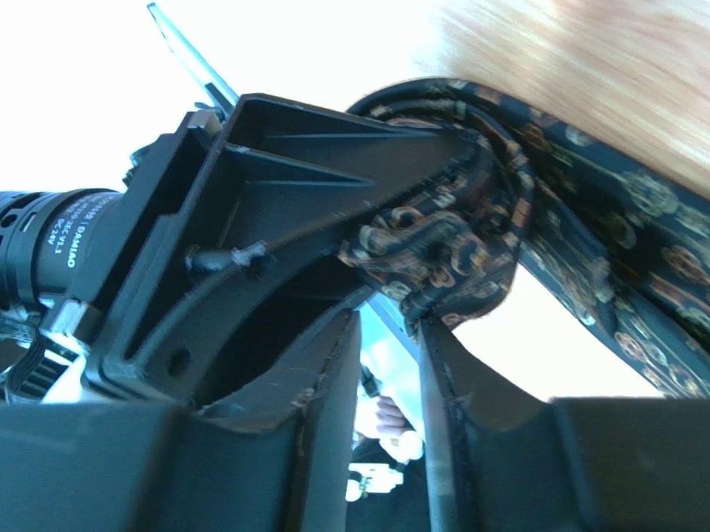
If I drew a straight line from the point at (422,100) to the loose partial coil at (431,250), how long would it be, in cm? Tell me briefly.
5.7 centimetres
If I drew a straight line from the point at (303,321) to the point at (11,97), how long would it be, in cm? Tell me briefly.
79.5 centimetres
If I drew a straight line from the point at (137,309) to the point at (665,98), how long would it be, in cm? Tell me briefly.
13.2 centimetres
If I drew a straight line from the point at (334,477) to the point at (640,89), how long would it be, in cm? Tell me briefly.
10.6 centimetres
